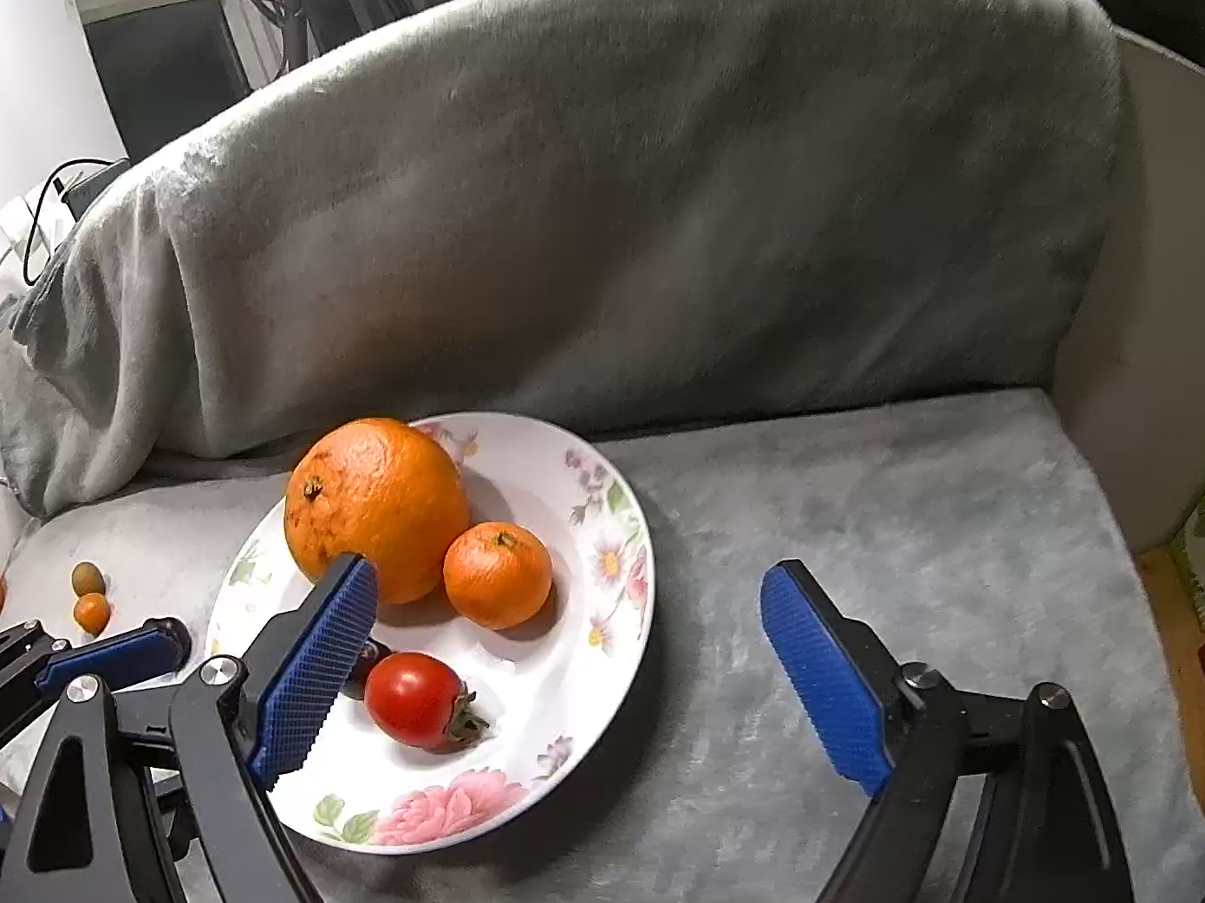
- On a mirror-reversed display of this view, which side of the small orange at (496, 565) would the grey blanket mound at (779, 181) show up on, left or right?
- Left.
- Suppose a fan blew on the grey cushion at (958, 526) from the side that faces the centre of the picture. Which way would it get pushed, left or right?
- Right.
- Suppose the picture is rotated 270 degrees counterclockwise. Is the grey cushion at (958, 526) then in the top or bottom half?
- Bottom.
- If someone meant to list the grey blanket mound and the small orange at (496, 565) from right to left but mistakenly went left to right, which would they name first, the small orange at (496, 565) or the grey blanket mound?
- The small orange.
